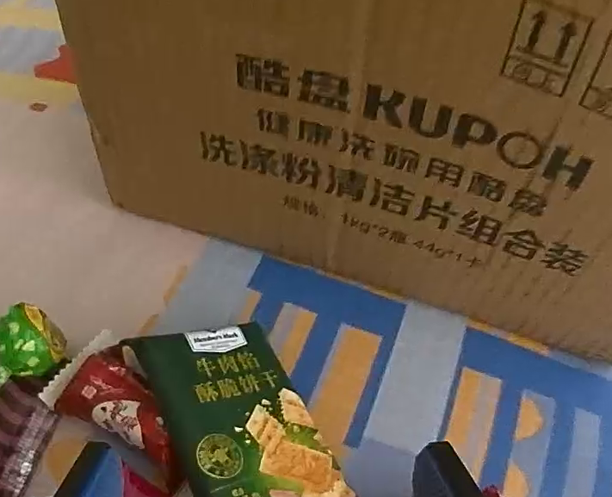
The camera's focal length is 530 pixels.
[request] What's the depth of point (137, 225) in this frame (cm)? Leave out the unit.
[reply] 22.6
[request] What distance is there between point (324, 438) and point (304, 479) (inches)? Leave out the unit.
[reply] 1.1
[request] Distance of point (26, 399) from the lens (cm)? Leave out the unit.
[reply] 16.3
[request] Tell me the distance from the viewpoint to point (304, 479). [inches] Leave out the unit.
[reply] 5.7
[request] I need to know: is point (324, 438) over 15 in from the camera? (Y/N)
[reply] N.
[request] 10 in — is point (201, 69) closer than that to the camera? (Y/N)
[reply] Y.
